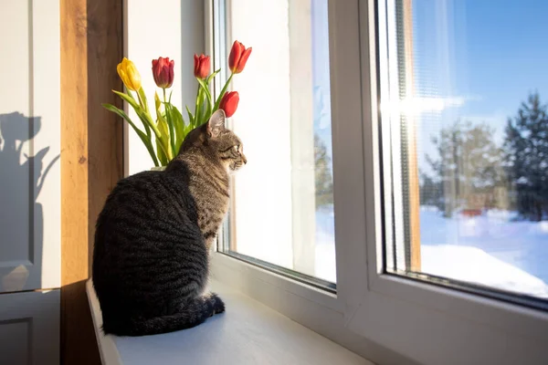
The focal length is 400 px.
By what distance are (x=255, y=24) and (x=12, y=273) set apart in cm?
116

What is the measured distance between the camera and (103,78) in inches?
60.5

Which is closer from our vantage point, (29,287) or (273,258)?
(273,258)

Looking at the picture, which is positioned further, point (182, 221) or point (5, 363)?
point (5, 363)

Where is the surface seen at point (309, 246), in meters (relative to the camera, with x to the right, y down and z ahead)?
(0.09, 0.16, 1.00)

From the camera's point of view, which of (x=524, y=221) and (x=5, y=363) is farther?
(x=5, y=363)

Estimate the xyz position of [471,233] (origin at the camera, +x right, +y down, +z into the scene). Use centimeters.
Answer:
(22, 6, 45)

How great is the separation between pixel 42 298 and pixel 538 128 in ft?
4.96

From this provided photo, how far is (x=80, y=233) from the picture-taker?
1.47 meters

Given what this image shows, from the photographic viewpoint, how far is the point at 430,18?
0.51 meters

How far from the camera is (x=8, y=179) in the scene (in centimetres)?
136

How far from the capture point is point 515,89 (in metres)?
0.39

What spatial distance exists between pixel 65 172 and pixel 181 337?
996 millimetres

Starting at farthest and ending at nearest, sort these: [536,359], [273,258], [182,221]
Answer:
[273,258]
[182,221]
[536,359]

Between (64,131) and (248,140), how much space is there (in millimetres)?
683

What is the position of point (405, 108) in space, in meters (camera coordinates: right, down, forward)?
(0.18, -0.10, 0.56)

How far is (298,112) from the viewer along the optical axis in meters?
1.09

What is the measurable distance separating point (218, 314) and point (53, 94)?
1037mm

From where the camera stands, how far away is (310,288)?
2.44 feet

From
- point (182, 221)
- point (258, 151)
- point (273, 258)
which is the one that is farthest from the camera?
point (258, 151)

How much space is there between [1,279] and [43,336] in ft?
0.78

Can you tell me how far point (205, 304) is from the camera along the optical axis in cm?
83

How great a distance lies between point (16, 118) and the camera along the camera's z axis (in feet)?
4.51
